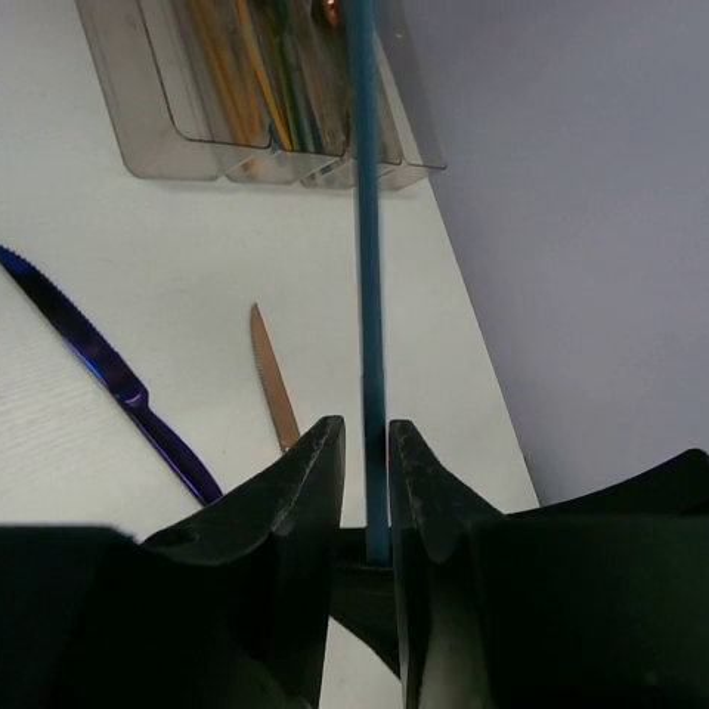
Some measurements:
Which horizontal direction in the camera image points from the gold knife located at (272, 384) toward the blue-purple knife located at (59, 310): left or right?
left

With the photo rotated by two full turns, is the blue-purple knife located at (59, 310) to the right or left of the gold knife located at (272, 384)?
left

